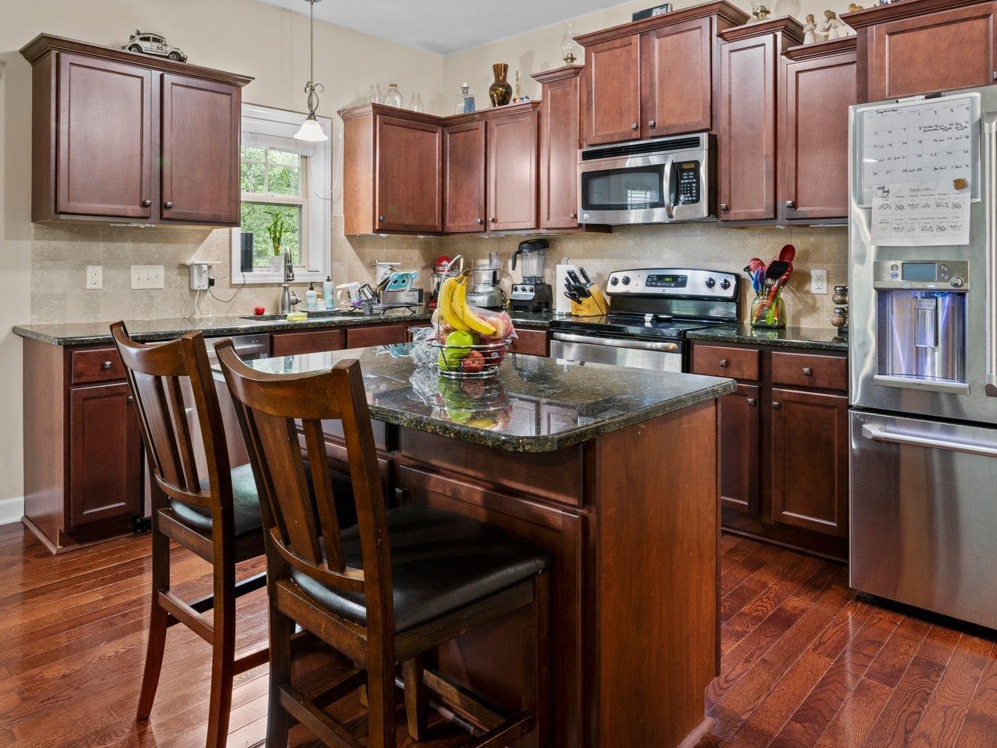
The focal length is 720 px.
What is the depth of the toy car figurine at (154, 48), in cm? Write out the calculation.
Edges: (123, 44), (187, 58)
Real size ≈ 31.3 cm
Size in the image = √((187 − 123)² + (58 − 44)²) = 66 px
Distance from the camera = focal length × real size ÷ size in the image = 720 × 31.3 ÷ 66 = 341.5 cm
